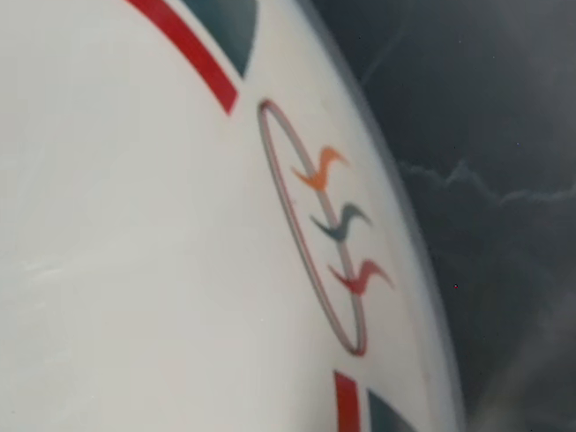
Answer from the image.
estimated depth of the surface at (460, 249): 0.091 m.
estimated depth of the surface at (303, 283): 0.095 m.
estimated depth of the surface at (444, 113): 0.087 m.
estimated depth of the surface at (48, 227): 0.136 m.
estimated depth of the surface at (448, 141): 0.088 m.
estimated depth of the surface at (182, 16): 0.092 m.
